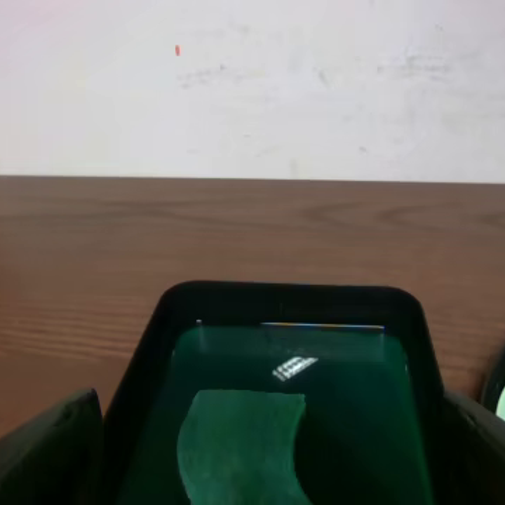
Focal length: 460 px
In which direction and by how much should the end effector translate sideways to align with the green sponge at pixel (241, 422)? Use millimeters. left: 16 millimeters
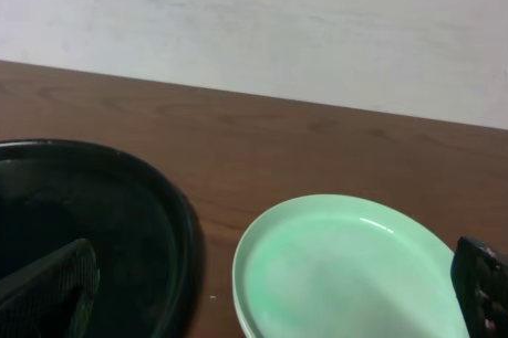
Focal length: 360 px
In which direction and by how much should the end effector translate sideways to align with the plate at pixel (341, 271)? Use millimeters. right: 60 millimeters
